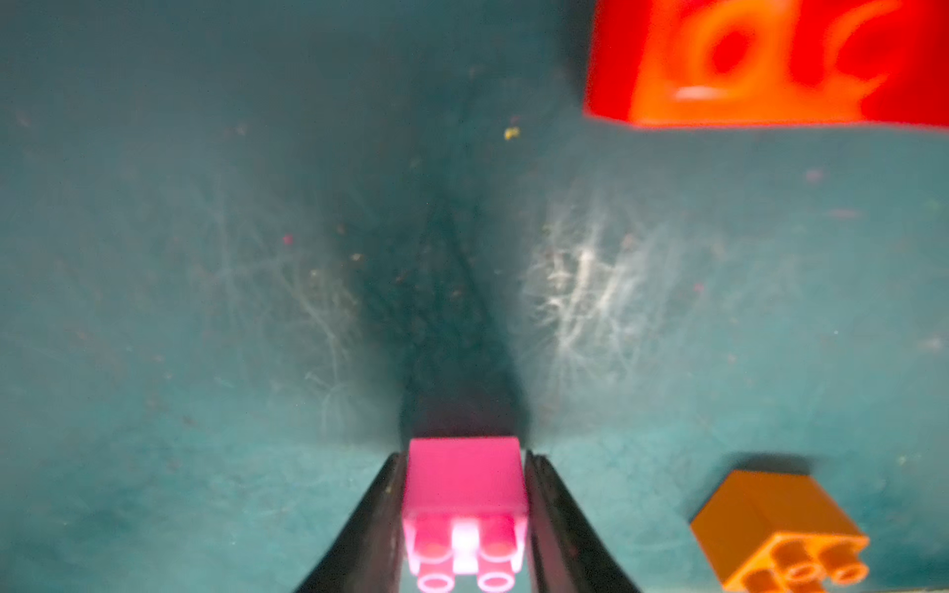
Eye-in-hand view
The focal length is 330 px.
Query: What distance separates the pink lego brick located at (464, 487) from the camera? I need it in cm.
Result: Somewhere near 8.4 cm.
